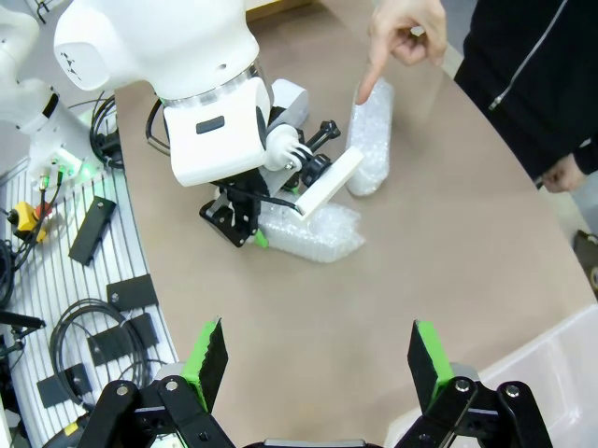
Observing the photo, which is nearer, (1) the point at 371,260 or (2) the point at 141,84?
(1) the point at 371,260

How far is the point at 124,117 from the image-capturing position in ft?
1.839

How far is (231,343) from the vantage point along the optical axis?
411 millimetres

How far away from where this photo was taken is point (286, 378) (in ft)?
1.284

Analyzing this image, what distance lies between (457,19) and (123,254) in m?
2.427

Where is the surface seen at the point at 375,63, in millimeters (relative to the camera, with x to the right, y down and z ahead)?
(85, -189, 342)

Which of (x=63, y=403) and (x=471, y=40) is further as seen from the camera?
(x=471, y=40)

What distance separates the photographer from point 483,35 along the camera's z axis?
20.48 inches

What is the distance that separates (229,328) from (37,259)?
0.572 meters

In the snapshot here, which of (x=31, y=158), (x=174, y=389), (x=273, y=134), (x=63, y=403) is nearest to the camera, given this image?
(x=174, y=389)

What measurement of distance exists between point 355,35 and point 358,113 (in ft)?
0.957

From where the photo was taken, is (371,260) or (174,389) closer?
(174,389)

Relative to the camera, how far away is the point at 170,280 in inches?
17.51

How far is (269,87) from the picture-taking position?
1.821 feet

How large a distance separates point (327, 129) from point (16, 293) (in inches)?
32.52

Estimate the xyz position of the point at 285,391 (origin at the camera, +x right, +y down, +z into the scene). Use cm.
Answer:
(-1.7, 19.8, 38.5)

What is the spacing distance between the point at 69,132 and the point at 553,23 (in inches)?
38.58

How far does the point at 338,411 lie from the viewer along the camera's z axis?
0.372 m

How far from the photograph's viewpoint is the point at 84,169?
2.246ft

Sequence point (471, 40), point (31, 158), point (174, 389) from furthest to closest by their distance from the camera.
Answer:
point (31, 158), point (471, 40), point (174, 389)

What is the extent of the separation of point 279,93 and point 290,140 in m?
0.243

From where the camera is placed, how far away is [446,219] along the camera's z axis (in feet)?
1.474

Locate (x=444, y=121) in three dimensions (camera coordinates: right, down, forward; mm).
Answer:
(241, -182, 508)
